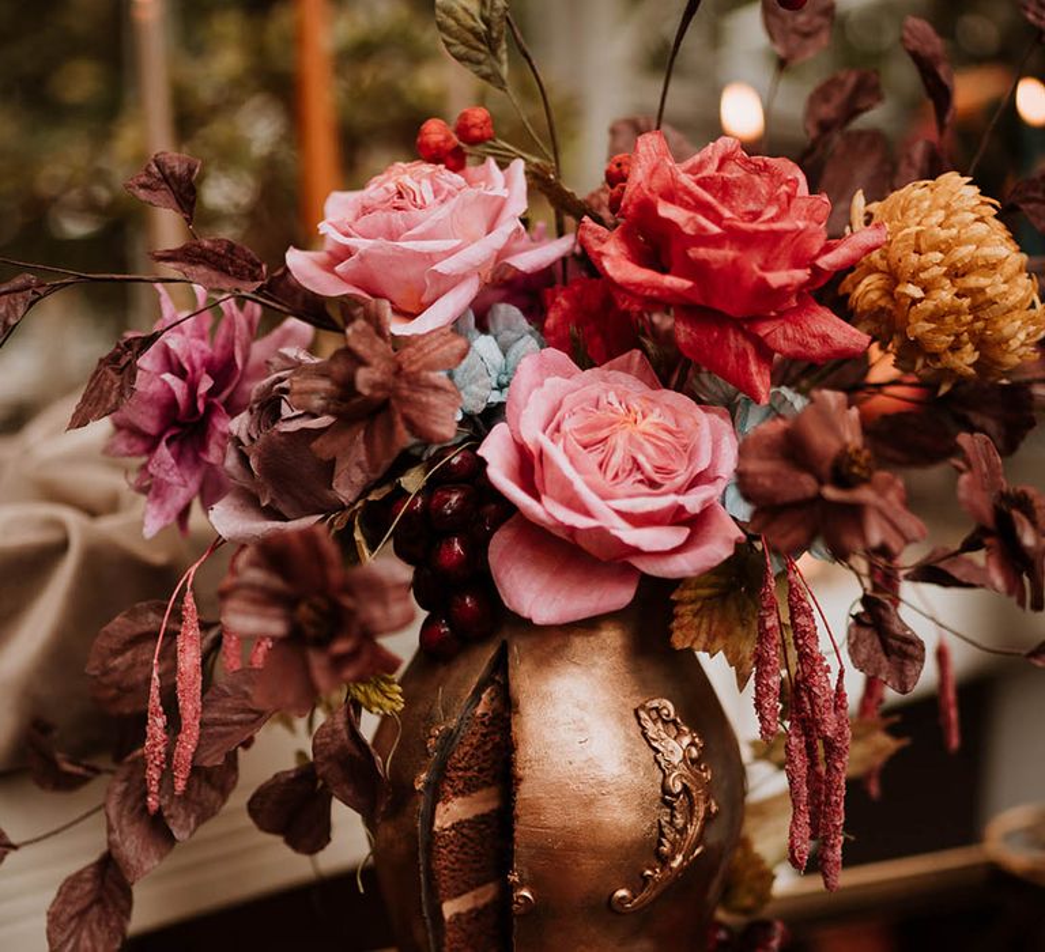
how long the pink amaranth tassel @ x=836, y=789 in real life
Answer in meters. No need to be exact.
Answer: 0.07m
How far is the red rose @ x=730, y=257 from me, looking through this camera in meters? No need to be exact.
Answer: 0.52m
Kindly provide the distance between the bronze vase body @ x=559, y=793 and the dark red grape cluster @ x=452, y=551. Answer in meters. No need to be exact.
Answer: 0.09m
